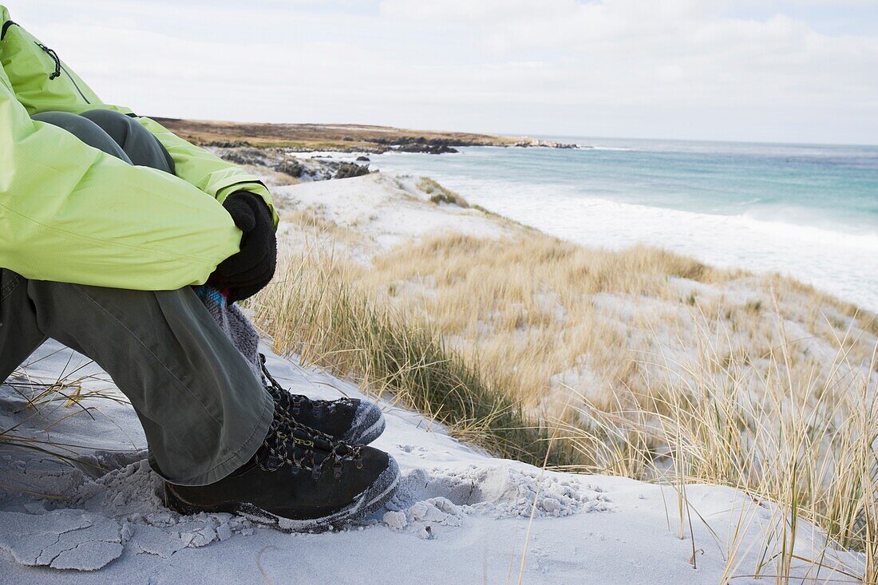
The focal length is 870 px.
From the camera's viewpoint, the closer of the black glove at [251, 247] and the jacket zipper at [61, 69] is the black glove.
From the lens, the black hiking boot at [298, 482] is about 108 centimeters away.
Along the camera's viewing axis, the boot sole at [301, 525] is 108 centimeters out.
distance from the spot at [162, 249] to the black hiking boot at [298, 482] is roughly 35 centimeters
